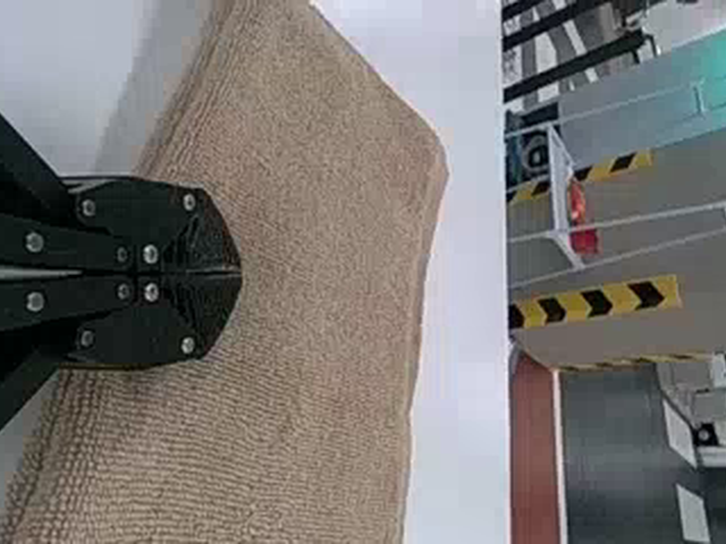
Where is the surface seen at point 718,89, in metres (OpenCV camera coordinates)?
(1.486, -0.766, 1.931)

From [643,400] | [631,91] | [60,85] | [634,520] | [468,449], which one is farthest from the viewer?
[643,400]

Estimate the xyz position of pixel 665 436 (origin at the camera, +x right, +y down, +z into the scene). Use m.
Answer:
(3.377, 1.839, 5.214)

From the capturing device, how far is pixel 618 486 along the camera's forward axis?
344.3 centimetres

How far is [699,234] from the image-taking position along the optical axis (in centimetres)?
165.0

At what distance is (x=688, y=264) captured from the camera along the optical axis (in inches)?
68.96

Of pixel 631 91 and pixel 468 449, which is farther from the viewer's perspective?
pixel 631 91

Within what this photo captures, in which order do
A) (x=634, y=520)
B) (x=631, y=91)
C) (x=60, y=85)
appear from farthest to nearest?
(x=634, y=520), (x=631, y=91), (x=60, y=85)

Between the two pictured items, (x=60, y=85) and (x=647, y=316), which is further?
(x=647, y=316)

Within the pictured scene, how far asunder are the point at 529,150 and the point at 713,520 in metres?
7.305

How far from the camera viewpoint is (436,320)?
343 mm

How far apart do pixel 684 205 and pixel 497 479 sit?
1.940 m

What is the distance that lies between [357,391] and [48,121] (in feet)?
0.578

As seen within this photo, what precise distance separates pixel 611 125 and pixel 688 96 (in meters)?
0.327

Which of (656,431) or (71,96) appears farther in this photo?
(656,431)

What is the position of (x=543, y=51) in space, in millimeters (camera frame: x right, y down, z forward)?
(1583, -1942, 4180)

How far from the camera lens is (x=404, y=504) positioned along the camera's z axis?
0.272 metres

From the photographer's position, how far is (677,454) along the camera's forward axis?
5560mm

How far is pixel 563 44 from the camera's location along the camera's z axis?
16.042ft

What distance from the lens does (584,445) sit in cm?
304.7

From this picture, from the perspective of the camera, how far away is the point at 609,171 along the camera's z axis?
2.122m

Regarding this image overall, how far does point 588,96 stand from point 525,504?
6.650ft

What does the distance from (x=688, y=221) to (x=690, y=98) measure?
1.986ft
